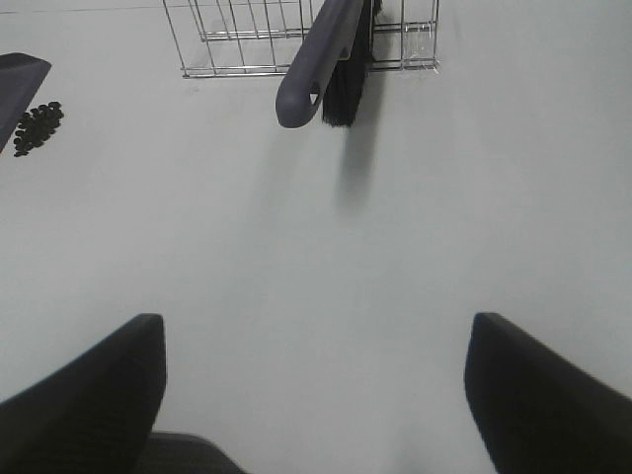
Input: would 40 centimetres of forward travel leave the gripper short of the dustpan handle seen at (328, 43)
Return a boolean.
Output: false
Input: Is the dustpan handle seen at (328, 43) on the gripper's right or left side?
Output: right
